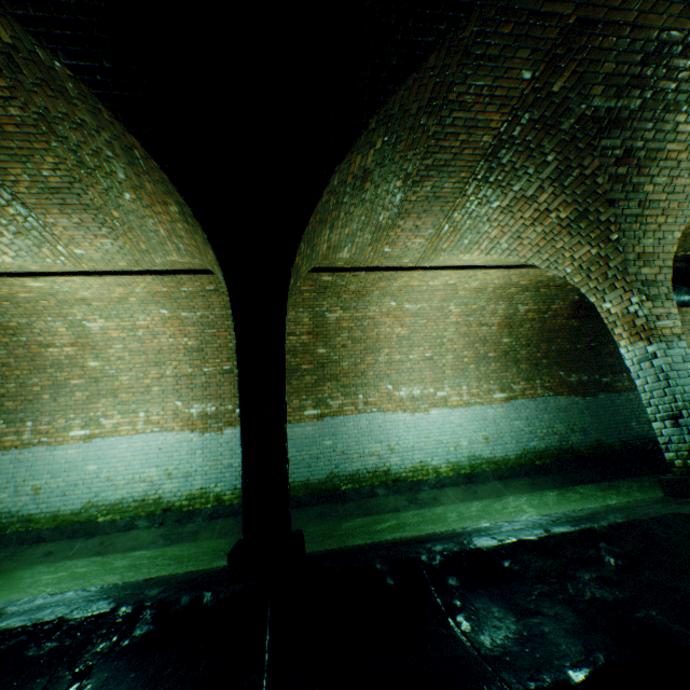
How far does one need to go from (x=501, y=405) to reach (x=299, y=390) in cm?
534

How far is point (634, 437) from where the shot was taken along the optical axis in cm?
943

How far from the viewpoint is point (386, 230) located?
18.7 feet

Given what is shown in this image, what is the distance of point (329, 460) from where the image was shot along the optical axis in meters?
8.03

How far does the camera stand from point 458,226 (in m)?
5.74

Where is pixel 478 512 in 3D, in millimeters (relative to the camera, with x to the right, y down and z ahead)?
(2601, 3274, 6738)

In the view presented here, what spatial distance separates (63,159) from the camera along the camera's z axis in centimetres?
387

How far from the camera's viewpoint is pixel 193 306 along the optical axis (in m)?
7.28

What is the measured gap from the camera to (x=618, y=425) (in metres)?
9.48

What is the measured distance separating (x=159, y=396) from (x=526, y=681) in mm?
7973

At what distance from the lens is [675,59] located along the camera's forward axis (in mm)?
3502

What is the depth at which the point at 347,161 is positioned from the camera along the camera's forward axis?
3670 millimetres

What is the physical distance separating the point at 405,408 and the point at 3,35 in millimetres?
8366

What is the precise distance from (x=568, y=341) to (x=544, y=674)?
31.6 ft

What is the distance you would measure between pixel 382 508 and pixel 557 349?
6.59 m

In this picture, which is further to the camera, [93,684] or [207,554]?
[207,554]

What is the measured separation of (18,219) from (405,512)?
7.96 m

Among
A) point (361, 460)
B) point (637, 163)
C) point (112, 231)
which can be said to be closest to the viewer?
point (637, 163)

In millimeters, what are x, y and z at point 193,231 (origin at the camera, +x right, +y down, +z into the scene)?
(-1760, -1321, 4008)

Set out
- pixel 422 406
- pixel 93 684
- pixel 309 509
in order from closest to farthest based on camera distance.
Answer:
pixel 93 684, pixel 309 509, pixel 422 406

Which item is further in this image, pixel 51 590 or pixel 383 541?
pixel 51 590

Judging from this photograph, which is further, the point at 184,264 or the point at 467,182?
the point at 184,264

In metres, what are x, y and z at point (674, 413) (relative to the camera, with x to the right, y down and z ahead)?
(3.95, 0.82, 4.14)
